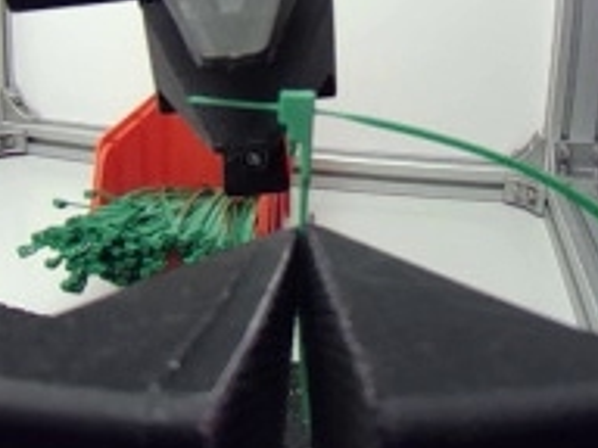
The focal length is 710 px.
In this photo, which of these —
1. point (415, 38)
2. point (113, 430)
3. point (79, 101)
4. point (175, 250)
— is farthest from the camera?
point (79, 101)

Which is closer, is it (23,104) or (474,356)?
(474,356)

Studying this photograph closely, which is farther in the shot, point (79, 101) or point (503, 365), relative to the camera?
point (79, 101)

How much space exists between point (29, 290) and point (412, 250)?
0.35 m

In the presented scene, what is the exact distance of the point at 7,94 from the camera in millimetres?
863

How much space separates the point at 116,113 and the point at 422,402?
88.0 centimetres

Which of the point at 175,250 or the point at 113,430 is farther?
the point at 175,250

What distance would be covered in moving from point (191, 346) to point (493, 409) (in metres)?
0.02

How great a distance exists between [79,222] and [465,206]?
17.55 inches

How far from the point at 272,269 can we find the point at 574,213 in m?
0.65

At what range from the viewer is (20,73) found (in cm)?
87.9

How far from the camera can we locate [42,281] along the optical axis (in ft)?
1.91

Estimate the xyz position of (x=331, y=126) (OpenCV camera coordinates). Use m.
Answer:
(0.039, -0.115, 0.827)

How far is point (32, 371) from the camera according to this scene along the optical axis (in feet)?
0.15

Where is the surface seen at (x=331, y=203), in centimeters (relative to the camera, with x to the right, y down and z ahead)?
(3.6, -2.2, 77.8)

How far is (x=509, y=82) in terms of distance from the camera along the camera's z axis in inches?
30.31

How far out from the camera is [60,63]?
862mm

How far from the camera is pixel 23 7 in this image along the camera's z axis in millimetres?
197

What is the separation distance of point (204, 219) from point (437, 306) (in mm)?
460

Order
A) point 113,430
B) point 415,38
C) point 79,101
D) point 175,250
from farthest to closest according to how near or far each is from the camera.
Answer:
point 79,101
point 415,38
point 175,250
point 113,430

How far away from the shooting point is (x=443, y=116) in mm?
800

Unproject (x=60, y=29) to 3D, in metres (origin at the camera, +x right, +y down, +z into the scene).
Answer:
(-0.307, -0.239, 0.843)

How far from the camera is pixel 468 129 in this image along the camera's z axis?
80.0cm
